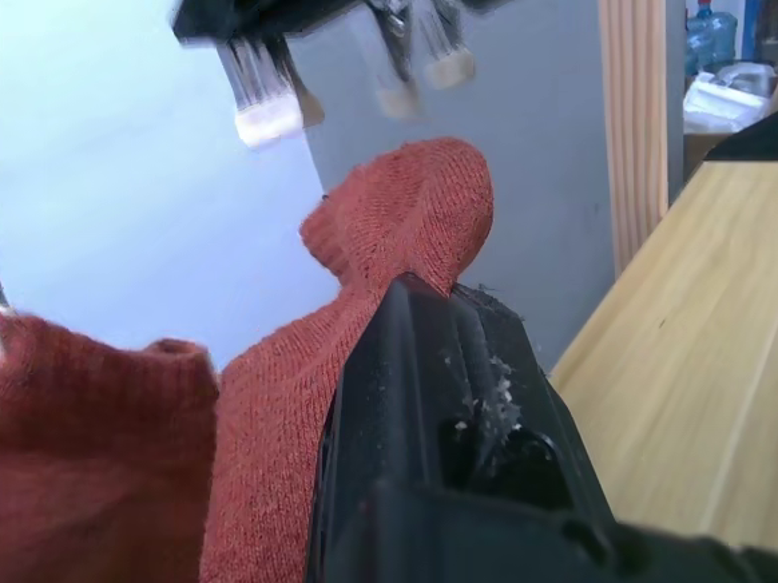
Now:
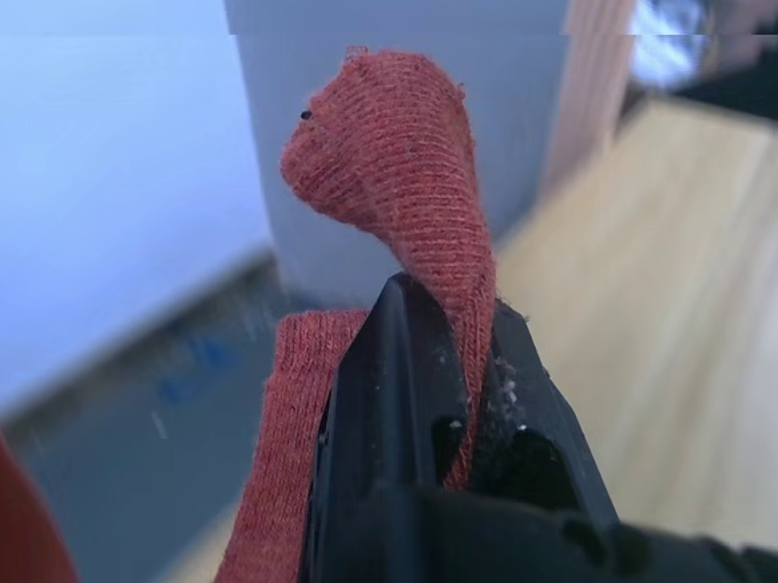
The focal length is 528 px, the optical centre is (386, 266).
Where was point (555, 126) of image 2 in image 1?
[618, 199]
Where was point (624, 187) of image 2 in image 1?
[689, 244]
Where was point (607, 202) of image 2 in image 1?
[675, 260]
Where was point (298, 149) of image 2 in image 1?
moved
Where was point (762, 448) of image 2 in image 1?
out of view
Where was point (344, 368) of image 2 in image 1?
on the gripper
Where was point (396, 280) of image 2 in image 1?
on the gripper
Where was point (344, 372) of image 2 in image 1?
on the gripper
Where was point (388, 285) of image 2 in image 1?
on the gripper
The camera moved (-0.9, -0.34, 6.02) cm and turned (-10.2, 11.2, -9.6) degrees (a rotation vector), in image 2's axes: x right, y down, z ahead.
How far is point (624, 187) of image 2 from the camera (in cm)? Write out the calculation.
Match in image 1: (689, 244)
Lens distortion: small
Without the rotation = (689, 244) rotated by (10.2, -11.2, 9.6) degrees = (575, 194)
Shift in x = 575 - 624 = -49 px
Pixels from centre = 575 - 386 = 189 px
Depth = (focal length * move right - pixels from centre * move ahead) / shift = (528 * (-0.9) - 189 * 6.02) / (-49) = (-475.2 - 1137.78) / (-49) = -1612.98 / (-49) = 32.9 cm
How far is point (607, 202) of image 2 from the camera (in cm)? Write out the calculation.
Match in image 1: (675, 260)
Lens distortion: small
Without the rotation = (675, 260) rotated by (10.2, -11.2, 9.6) degrees = (560, 206)
Shift in x = 560 - 607 = -47 px
Pixels from centre = 560 - 386 = 174 px
Depth = (focal length * move right - pixels from centre * move ahead) / shift = (528 * (-0.9) - 174 * 6.02) / (-47) = (-475.2 - 1047.48) / (-47) = -1522.68 / (-47) = 32.4 cm
